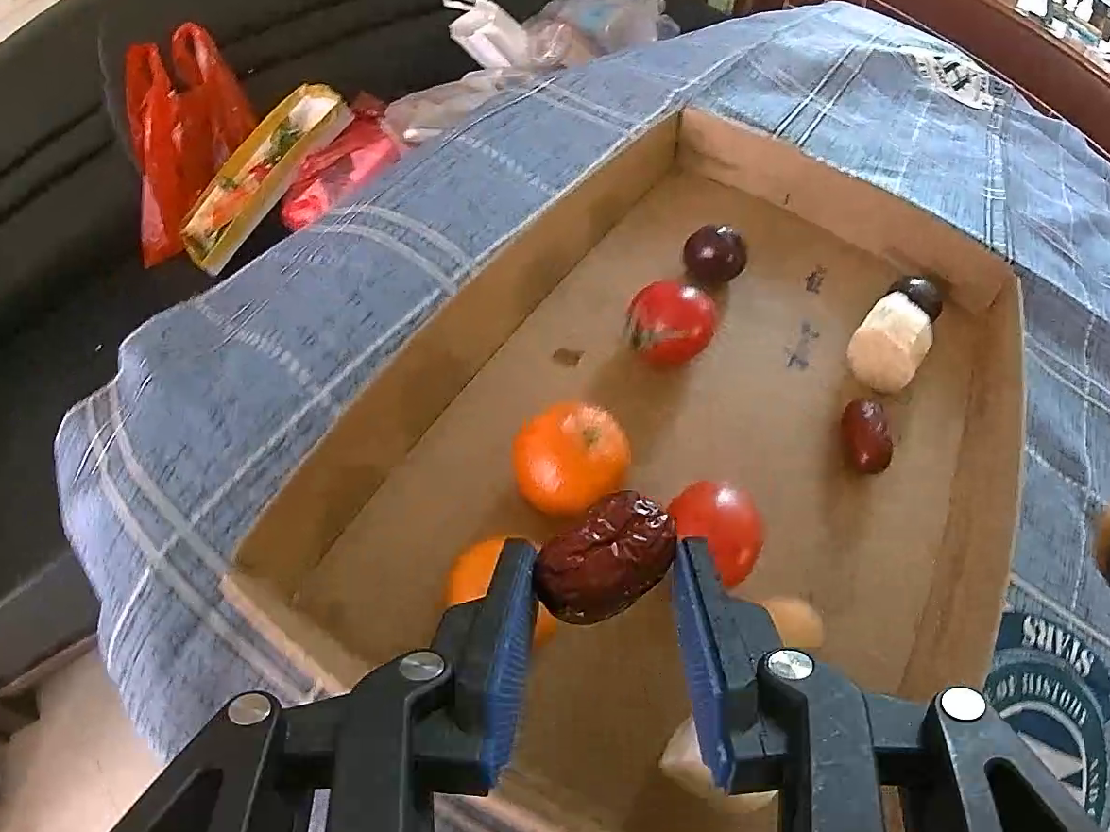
### Measured from the camera, is the red tomato located at x=718, y=512 farther or closer than the wrinkled red date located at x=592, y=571?
farther

### Horizontal position check: is the wrinkled red date right or left of the shallow cardboard tray located at x=902, y=559 in the image?
left

### Given the red tomato located at x=718, y=512, is the shallow cardboard tray located at x=902, y=559 left or right of it in the image?
right

### Against the wrinkled red date, is the shallow cardboard tray located at x=902, y=559 nearer to or farther from the camera? Reply closer or farther.
farther

### Is the width of the wrinkled red date too great for fingers that open to 2 inches? (yes/no)
no

